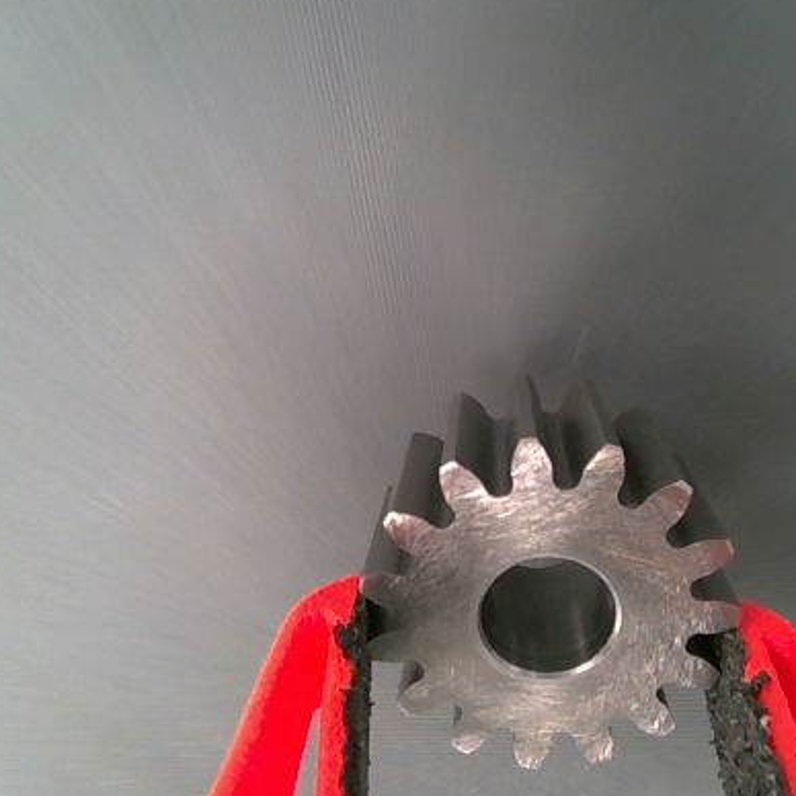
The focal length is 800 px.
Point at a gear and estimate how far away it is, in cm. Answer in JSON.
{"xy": [591, 602], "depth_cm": 9.5}
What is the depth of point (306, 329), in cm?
12.0
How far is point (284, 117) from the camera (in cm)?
10.8
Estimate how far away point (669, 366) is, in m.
0.117
